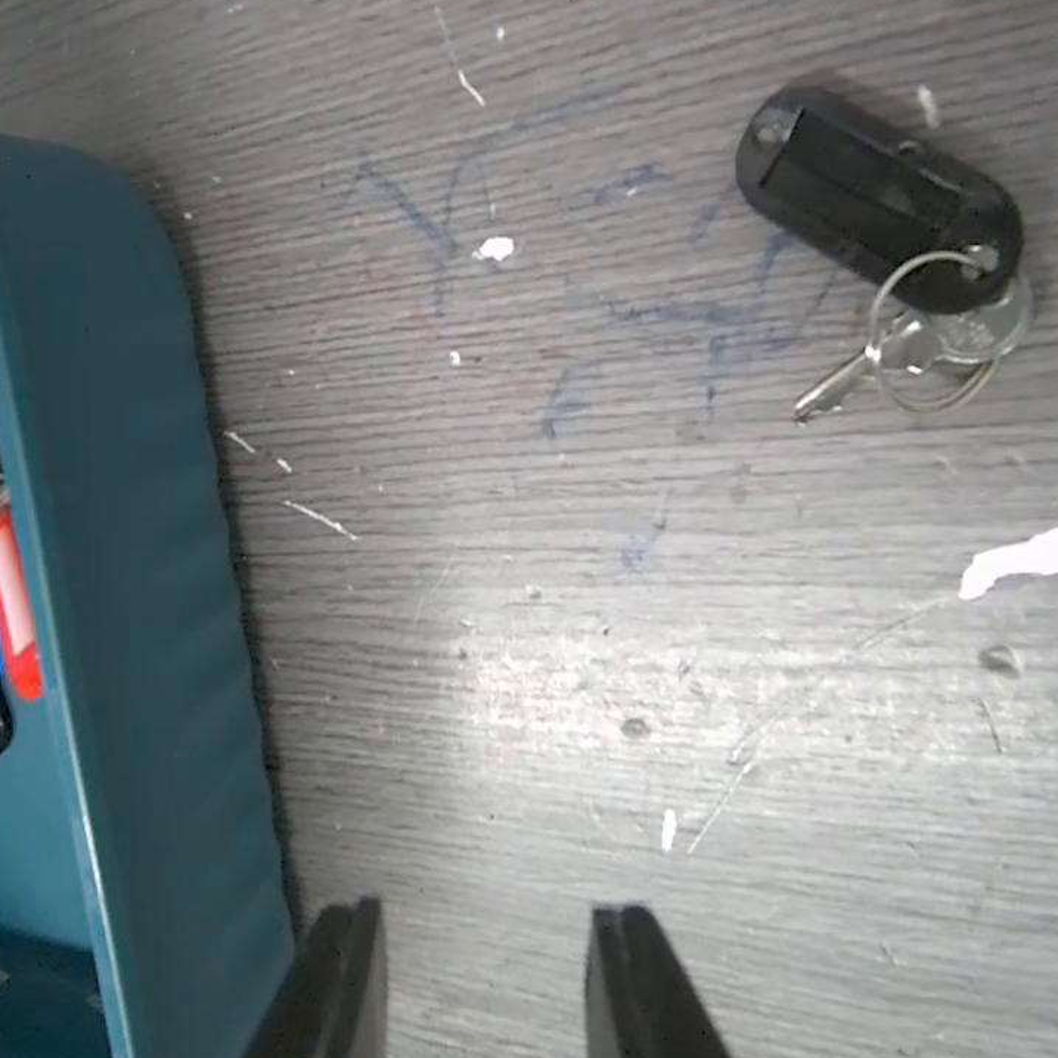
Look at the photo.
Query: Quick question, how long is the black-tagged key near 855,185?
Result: 4.9 centimeters
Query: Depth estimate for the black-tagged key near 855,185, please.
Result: 16.7 centimeters
